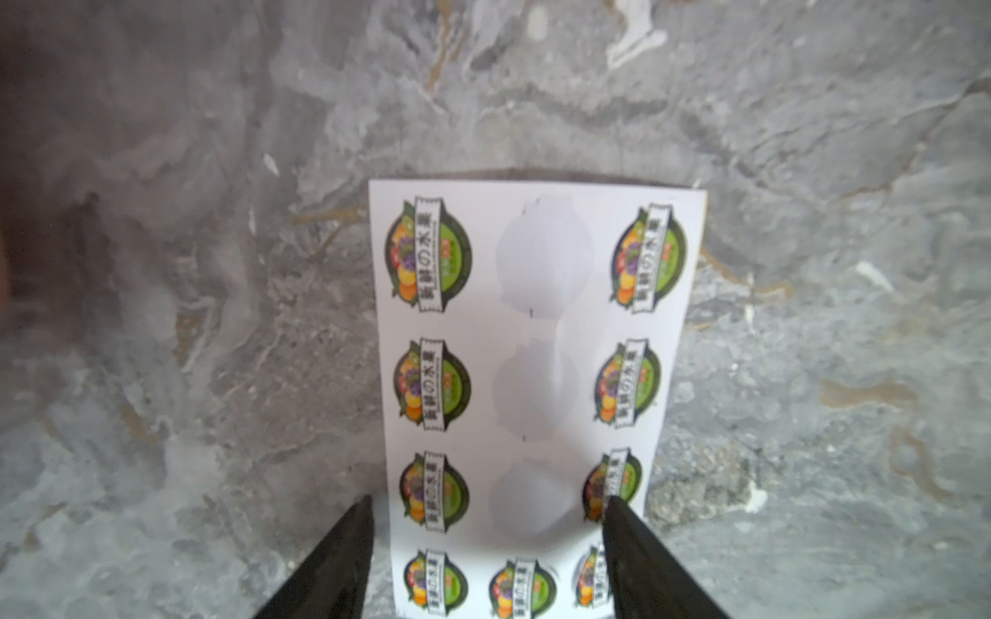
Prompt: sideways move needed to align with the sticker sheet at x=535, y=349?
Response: 1.2 cm to the right

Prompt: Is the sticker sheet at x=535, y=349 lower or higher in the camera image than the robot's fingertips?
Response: Higher

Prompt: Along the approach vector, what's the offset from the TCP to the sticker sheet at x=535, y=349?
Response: Around 0.9 cm

